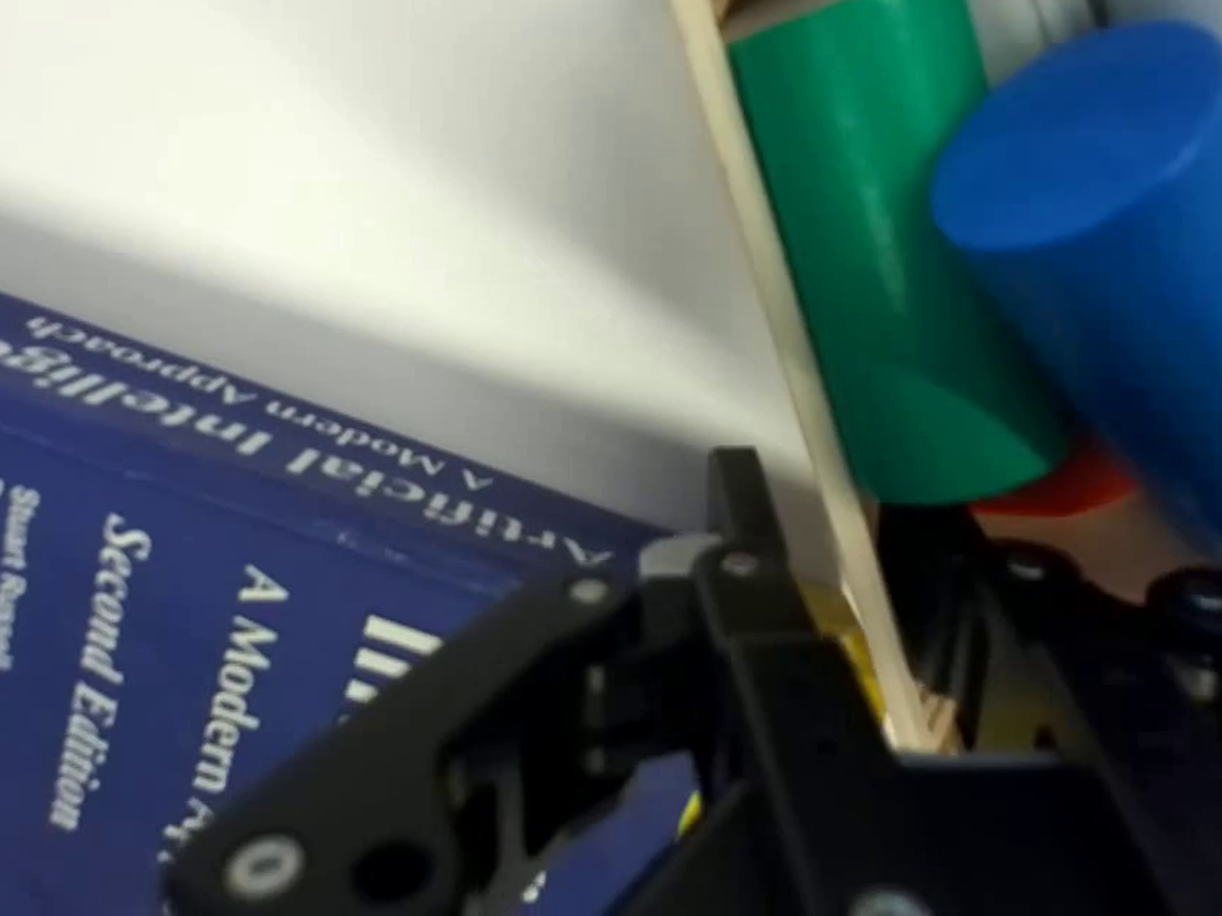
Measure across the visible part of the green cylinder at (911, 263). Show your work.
True span ~ 6.2 cm
Opposite edges: (840, 1), (975, 498)
Span in the image = sqrt((975 - 840)**2 + (498 - 1)**2) = 515 px
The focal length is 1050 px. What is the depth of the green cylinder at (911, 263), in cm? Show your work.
Distance from the camera = focal length * true span / span in the image = 1050 * 6.2 / 515 = 12.6 cm
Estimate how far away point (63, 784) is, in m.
0.181
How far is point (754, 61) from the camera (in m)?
0.122
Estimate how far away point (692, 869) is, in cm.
8.4
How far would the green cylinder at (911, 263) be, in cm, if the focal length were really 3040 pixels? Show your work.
Distance from the camera = focal length * true span / span in the image = 3040 * 6.2 / 515 = 36.6 cm
